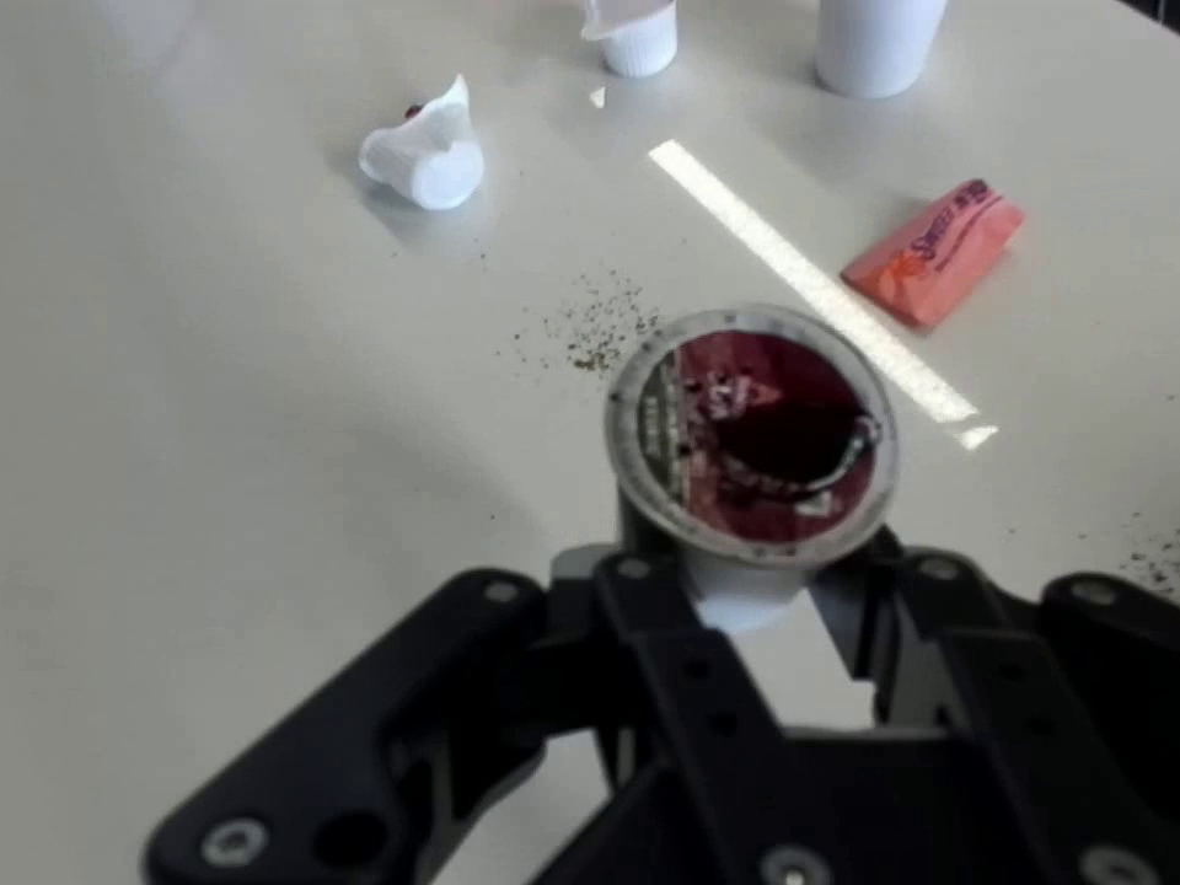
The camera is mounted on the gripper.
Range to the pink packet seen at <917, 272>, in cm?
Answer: 27.0 centimeters.
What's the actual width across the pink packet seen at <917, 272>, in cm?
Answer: 2.6 centimeters.
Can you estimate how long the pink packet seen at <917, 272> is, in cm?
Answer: 4.9 centimeters.
